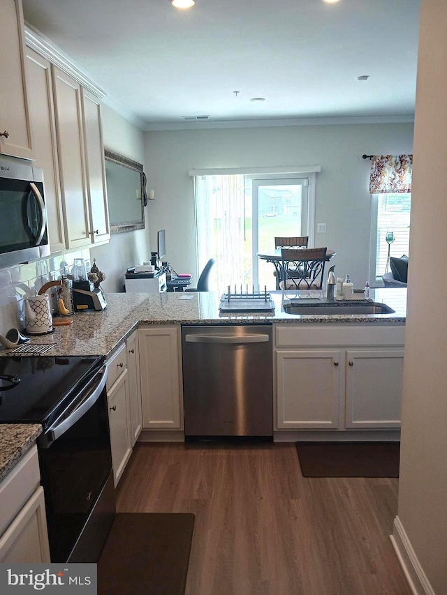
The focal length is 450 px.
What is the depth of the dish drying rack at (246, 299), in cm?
306.8
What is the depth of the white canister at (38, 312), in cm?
237.3
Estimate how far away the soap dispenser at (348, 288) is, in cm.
310.4
